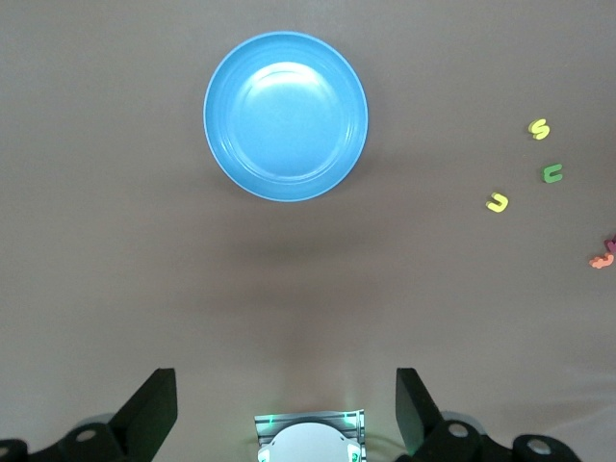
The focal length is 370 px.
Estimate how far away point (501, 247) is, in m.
0.545
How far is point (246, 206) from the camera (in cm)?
51.1
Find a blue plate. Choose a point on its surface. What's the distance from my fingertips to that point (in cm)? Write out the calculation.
Where the fingertips would meet: at (287, 376), depth ≈ 16.4 cm
Blue plate: at (285, 108), depth ≈ 46.1 cm
Forward = object depth − fingertip depth = 46.1 − 16.4 = 29.7 cm
Right of the fingertips ≈ -2.1 cm
Down from the fingertips ≈ -21.9 cm
Distance = √(forward² + right² + down²) = √(29.7² + (-2.1)² + (-21.9)²) = 37.0 cm
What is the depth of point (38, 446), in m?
0.671
